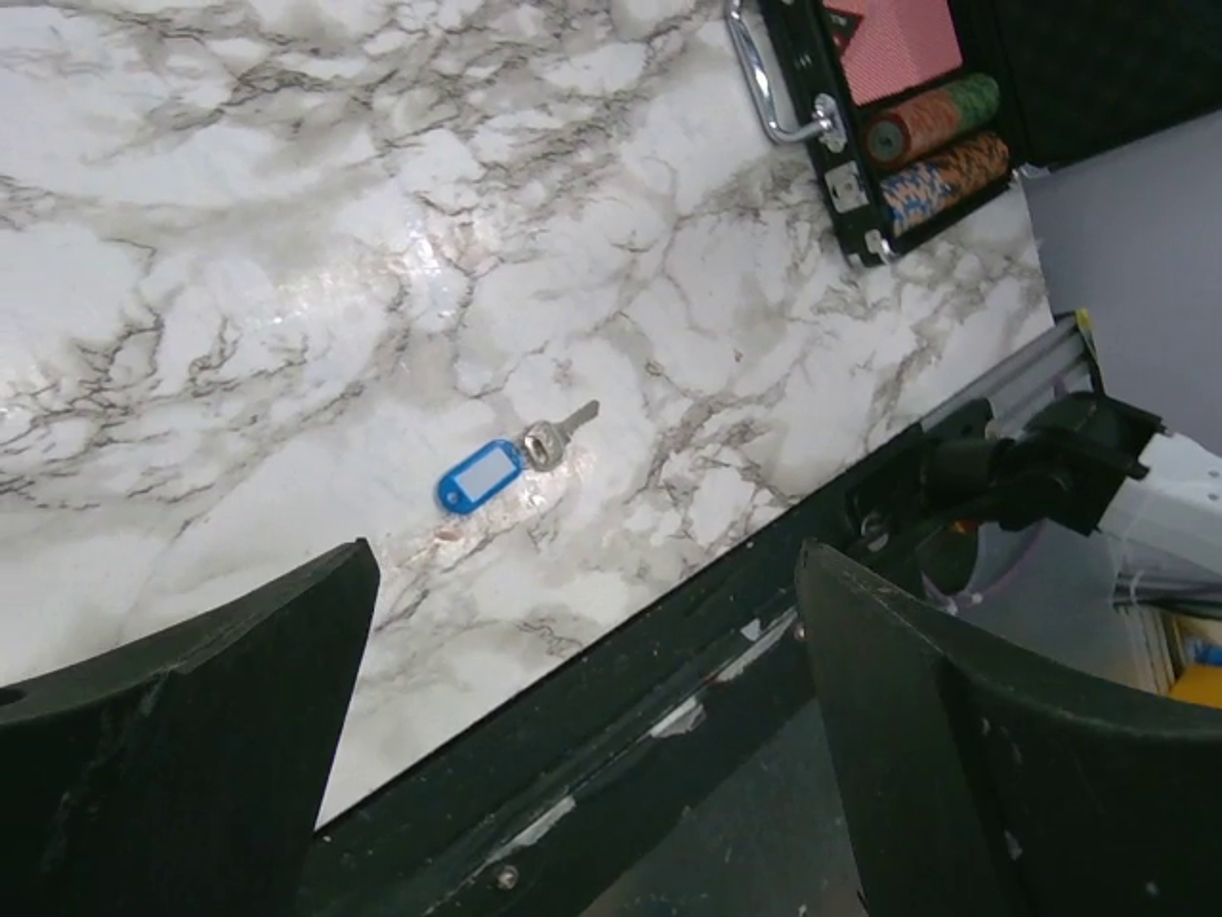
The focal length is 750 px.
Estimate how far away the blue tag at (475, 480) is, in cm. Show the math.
Actual size ≈ 4.8 cm
Edges: (442, 505), (517, 449)
Size in pixels = √((517 - 442)² + (505 - 449)²) = 94 px
Distance from the camera = focal length × actual size / size in pixels = 750 × 4.8 / 94 = 38.3 cm
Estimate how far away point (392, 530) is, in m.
0.35
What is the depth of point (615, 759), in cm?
41.6
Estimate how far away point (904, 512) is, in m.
0.56
